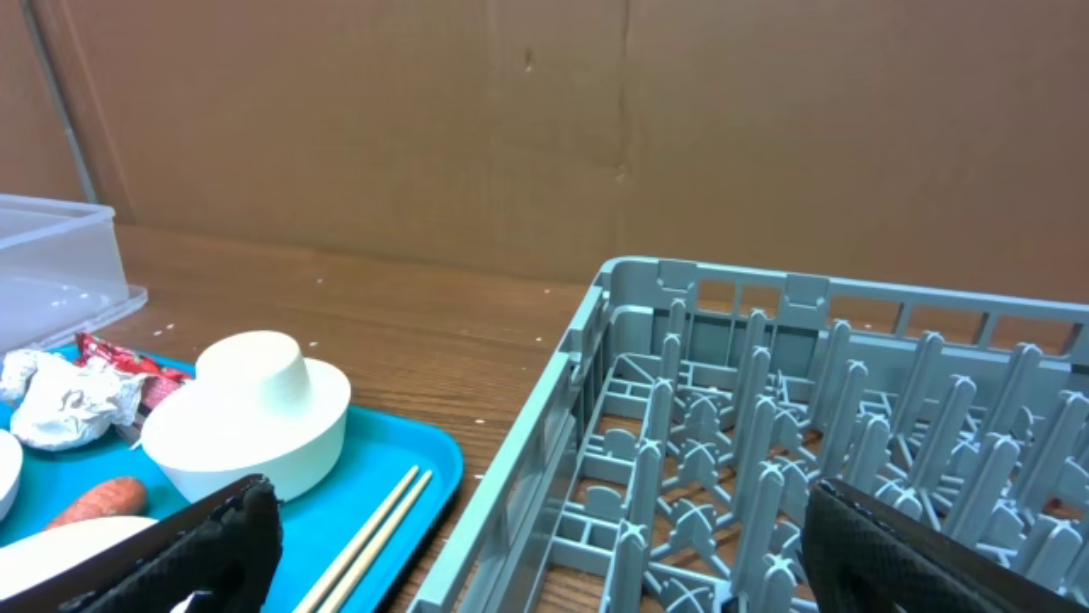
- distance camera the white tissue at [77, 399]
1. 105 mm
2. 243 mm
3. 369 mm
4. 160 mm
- 3.
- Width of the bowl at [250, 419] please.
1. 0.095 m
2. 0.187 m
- 1.
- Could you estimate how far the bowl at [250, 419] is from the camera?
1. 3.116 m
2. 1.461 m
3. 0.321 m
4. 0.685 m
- 3.
